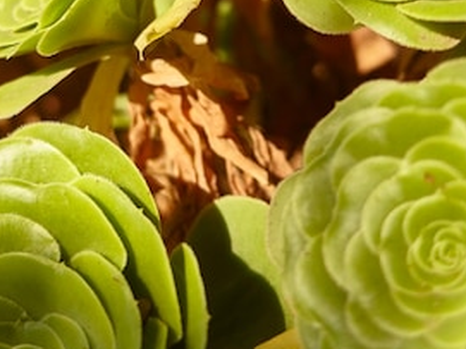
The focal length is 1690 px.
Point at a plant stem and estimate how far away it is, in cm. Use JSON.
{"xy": [104, 95], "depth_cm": 59.3}
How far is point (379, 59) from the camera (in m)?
0.626
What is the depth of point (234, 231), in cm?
51.5
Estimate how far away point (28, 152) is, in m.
0.502
